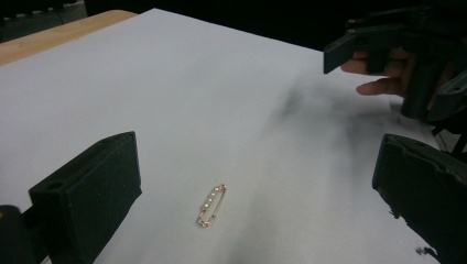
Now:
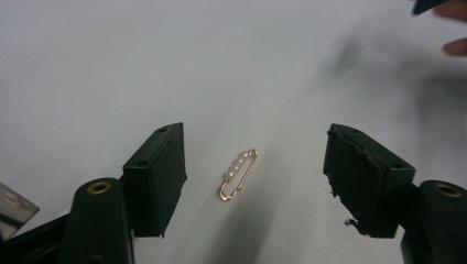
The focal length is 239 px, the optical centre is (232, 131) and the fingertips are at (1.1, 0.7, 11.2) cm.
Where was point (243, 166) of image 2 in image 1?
[215, 198]
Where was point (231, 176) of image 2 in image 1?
[207, 207]
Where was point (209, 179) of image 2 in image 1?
[189, 212]
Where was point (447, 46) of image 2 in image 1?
[358, 88]
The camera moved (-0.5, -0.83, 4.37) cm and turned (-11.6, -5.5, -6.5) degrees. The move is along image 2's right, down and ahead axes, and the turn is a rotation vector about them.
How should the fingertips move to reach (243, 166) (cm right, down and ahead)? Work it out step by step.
In image 1: (215, 198)
Lens distortion: small
With the camera's turn undone = (215, 198) rotated by (11.6, 5.5, 6.5) degrees = (234, 147)
Shift in y = 147 − 166 = -19 px
Pixels from centre = 147 − 131 = 16 px
Depth = (focal length × move down − pixels from centre × move ahead) ÷ shift = (239 × (-0.83) − 16 × 4.37) ÷ (-19) = (-198.37 − 69.92) ÷ (-19) = -268.29 ÷ (-19) = 14.1 cm
Right of the camera = (x − centre x) × depth ÷ focal length = (243 − 232) × 14.1 ÷ 239 = 0.6 cm
Down from the camera = (y − centre y) × depth ÷ focal length = (166 − 131) × 14.1 ÷ 239 = 2.1 cm
Offset = (right, down, depth) − fingertips = (0.6, 2.1, 14.1) − (1.1, 0.7, 11.2) = (-0.5, 1.4, 2.9) cm
Between the fingers? no
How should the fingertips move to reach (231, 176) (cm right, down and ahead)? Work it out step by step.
In image 1: (207, 207)
Lens distortion: small
With the camera's turn undone = (207, 207) rotated by (11.6, 5.5, 6.5) degrees = (225, 154)
Shift in y = 154 − 176 = -22 px
Pixels from centre = 154 − 131 = 23 px
Depth = (focal length × move down − pixels from centre × move ahead) ÷ shift = (239 × (-0.83) − 23 × 4.37) ÷ (-22) = (-198.37 − 100.51) ÷ (-22) = -298.88 ÷ (-22) = 13.6 cm
Right of the camera = (x − centre x) × depth ÷ focal length = (231 − 232) × 13.6 ÷ 239 = -0.1 cm
Down from the camera = (y − centre y) × depth ÷ focal length = (176 − 131) × 13.6 ÷ 239 = 2.6 cm
Offset = (right, down, depth) − fingertips = (-0.1, 2.6, 13.6) − (1.1, 0.7, 11.2) = (-1.2, 1.9, 2.4) cm
Between the fingers? no
